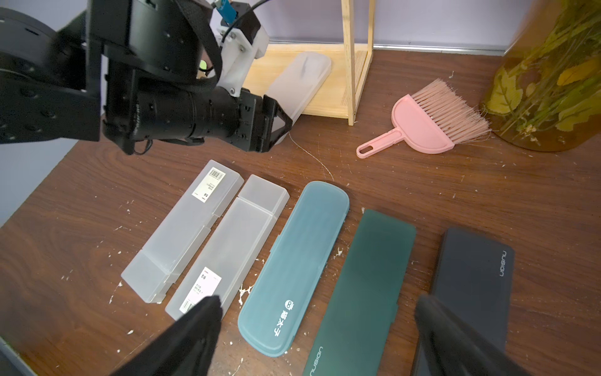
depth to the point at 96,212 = 0.426 m
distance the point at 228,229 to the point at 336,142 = 0.230 m
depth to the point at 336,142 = 0.382 m
